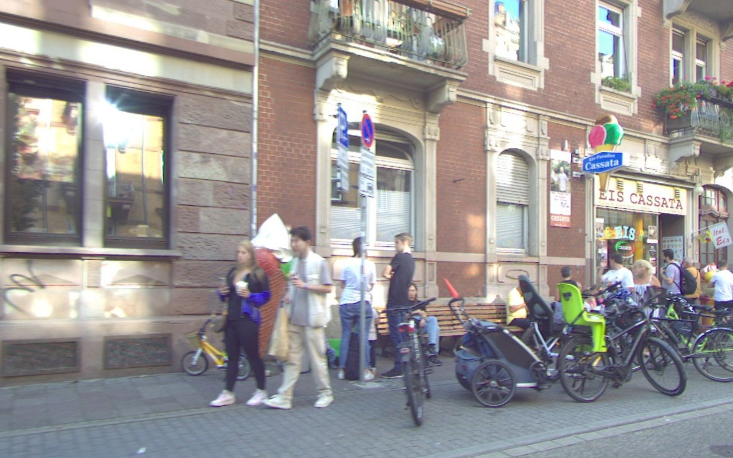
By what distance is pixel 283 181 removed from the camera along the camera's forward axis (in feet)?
26.7

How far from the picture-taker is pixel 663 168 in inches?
533

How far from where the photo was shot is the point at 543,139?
11173 mm

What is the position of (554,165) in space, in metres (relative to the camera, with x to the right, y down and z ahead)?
(3.84, -1.23, 11.41)

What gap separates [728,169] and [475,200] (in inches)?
364

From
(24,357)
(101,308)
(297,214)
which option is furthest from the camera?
(297,214)

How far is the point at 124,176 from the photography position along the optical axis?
13.0 m

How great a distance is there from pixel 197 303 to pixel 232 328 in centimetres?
184

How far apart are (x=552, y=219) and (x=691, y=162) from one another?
17.6 feet

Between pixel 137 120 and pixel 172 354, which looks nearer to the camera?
pixel 172 354

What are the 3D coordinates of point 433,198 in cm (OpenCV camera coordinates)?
(117, -50, 969)

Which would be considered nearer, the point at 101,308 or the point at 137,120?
the point at 101,308

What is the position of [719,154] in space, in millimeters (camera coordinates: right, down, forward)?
(9037, -1812, 14384)

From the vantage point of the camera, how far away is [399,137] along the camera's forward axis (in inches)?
378

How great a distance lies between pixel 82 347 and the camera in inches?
251

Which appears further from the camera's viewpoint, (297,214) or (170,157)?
(297,214)

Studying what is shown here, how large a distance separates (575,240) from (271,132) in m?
6.94

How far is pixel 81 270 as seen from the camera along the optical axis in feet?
21.5

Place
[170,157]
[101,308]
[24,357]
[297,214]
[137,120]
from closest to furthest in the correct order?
[24,357]
[101,308]
[170,157]
[297,214]
[137,120]

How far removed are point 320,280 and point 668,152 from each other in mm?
11222

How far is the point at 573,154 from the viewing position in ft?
38.3

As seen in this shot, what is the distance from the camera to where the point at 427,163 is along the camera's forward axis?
9.59m

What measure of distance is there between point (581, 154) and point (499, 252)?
9.49 feet
